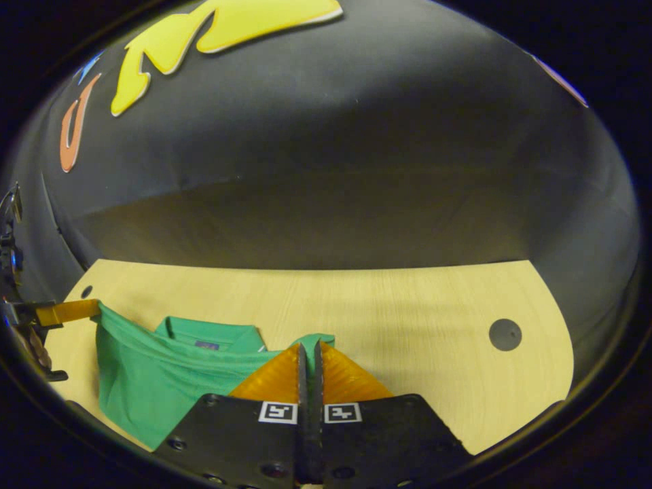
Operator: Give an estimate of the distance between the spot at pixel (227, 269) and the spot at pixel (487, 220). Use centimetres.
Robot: Estimated: 39.0 cm.
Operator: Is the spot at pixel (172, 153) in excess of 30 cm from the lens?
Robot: No
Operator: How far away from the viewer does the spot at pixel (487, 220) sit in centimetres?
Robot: The spot at pixel (487, 220) sits about 21.0 cm away.
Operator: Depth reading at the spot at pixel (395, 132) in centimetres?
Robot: Maybe 14.8 cm.
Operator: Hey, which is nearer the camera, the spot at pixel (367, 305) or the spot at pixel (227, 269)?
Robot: Looks like the spot at pixel (367, 305).
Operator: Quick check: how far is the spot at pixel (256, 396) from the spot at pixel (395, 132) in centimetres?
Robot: I get 21.3 cm.
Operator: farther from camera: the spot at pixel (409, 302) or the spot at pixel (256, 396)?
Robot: Looks like the spot at pixel (409, 302).
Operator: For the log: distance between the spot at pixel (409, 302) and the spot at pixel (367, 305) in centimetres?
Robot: They're about 5.4 cm apart.
